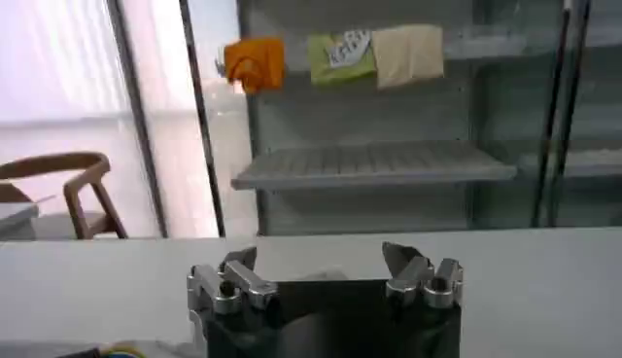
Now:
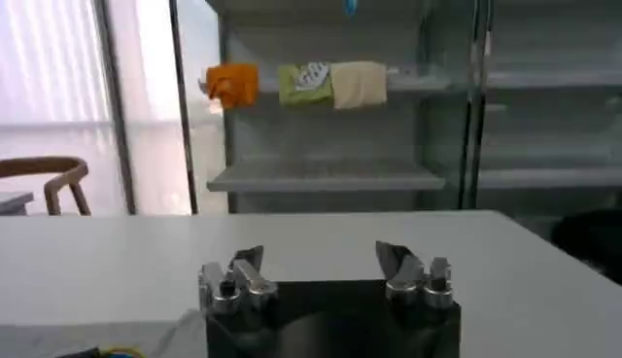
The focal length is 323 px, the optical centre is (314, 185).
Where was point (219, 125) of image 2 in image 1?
[242, 112]
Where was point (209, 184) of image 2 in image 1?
[233, 182]
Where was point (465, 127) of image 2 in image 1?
[550, 103]
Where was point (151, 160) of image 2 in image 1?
[173, 151]
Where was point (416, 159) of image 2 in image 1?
[474, 142]
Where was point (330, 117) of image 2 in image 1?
[372, 96]
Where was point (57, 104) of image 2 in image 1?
[74, 96]
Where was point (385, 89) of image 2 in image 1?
[441, 59]
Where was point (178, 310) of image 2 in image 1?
out of view
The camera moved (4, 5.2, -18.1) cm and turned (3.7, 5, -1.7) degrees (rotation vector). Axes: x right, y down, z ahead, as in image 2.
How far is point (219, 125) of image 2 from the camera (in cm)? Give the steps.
Match in image 1: (242, 112)
Lens distortion: small
Corrected for the turn = (242, 112) rotated by (-3.7, -5, 1.7) degrees = (215, 130)
Shift in y = 130 − 125 = 5 px, too small to triangulate
Depth by eye ≈ 143.7 cm
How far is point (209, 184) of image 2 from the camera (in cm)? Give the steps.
Match in image 1: (233, 182)
Lens distortion: small
Corrected for the turn = (233, 182) rotated by (-3.7, -5, 1.7) degrees = (202, 200)
Shift in y = 200 − 184 = 16 px
Pixels from centre = 200 − 185 = 15 px
Depth = (focal length × move down − pixels from centre × move ahead) / shift = (323 × 5.2 − 15 × (-18.1)) / 16 = (1679.6 − (-271.5)) / 16 = 1951.1 / 16 = 121.9 cm
